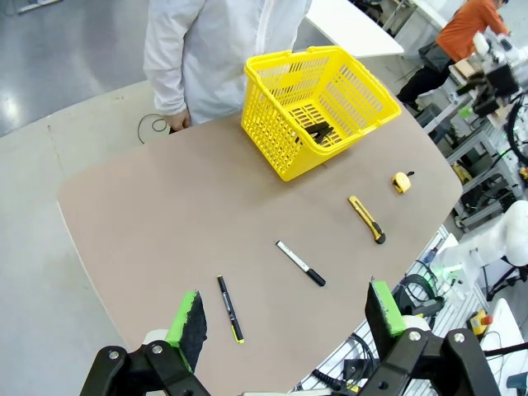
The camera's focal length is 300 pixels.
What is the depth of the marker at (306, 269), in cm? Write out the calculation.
Real size ≈ 13.9 cm
Opposite edges: (276, 242), (324, 285)
Size in the image = sqrt((324 - 276)^2 + (285 - 242)^2) = 64 px
Distance from the camera = focal length * real size / size in the image = 300 * 13.9 / 64 = 65.2 cm
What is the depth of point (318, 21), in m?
1.180
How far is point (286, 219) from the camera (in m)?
0.656
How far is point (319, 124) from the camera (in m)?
0.768
